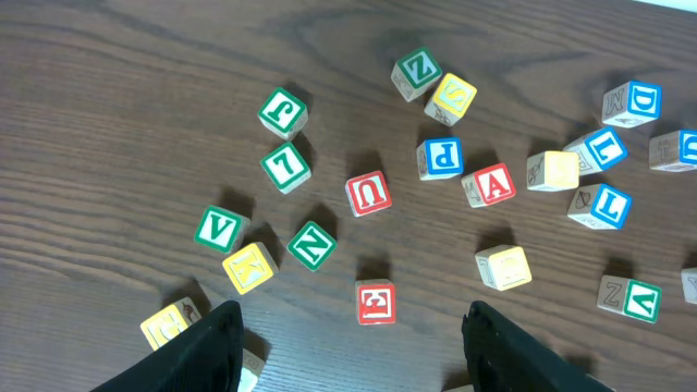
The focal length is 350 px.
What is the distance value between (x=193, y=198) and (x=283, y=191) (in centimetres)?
8.4

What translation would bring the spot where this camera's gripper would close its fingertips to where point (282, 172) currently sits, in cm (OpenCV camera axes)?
(-5.4, -5.3, 18.8)

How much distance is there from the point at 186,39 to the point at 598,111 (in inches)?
15.45

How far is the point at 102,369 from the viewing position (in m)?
0.289

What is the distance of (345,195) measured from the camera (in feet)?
1.031

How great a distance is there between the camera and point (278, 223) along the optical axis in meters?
0.308

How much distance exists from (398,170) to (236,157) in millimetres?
144

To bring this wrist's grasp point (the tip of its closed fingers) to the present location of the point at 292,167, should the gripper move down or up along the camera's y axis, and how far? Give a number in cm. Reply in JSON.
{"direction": "up", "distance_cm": 5.7}

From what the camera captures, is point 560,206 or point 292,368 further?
point 560,206

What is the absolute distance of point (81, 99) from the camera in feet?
1.015

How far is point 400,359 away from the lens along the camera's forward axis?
30.4 centimetres

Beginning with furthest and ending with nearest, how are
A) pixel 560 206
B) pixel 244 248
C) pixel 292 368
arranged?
pixel 560 206 → pixel 292 368 → pixel 244 248

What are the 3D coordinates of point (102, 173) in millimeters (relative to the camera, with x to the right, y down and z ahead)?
(-215, -20, 304)

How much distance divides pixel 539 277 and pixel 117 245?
1.218 feet

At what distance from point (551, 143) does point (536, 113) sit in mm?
31

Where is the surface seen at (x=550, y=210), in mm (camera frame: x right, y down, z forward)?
(184, 13, 324)

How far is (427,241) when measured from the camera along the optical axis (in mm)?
315

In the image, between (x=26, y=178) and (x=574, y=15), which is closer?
(x=26, y=178)

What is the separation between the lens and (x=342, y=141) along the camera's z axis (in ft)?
1.047

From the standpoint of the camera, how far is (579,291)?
1.044 feet

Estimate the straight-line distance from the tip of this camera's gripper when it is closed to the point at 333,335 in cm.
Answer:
22.4

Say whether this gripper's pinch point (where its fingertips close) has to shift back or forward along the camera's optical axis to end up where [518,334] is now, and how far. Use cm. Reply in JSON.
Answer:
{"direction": "back", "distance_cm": 2.2}

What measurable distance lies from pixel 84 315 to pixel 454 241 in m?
0.321

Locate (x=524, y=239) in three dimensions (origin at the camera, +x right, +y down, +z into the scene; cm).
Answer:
(15.7, 3.9, 32.0)

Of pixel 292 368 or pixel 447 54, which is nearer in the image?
pixel 292 368

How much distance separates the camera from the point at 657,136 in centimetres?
32.8

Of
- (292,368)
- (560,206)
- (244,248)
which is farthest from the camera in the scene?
(560,206)
